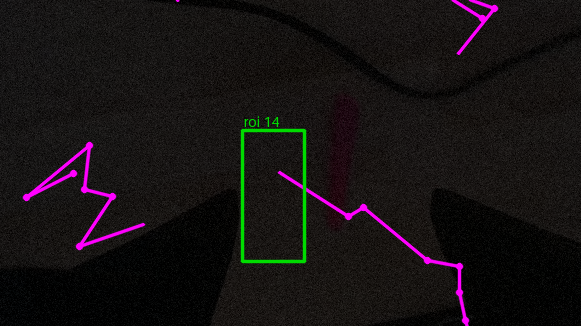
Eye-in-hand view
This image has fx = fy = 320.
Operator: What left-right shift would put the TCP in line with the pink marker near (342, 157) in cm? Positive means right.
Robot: 0.9
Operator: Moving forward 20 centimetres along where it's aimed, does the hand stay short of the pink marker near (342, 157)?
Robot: No.
